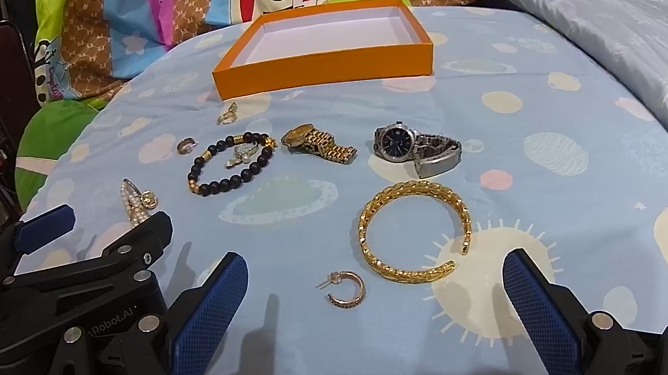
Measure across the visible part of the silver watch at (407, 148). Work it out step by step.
Physical size ≈ 5.6 cm
Opposite edges: (373, 138), (457, 164)
Size in pixels = √((457 - 373)² + (164 - 138)²) = 88 px
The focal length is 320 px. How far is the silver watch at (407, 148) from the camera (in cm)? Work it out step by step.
Distance = focal length · physical size / size in pixels = 320 · 5.6 / 88 = 20.4 cm
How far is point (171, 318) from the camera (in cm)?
6.5
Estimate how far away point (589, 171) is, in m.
0.178
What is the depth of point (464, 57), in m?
0.312
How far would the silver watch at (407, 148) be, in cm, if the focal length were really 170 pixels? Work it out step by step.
Distance = focal length · physical size / size in pixels = 170 · 5.6 / 88 = 10.8 cm
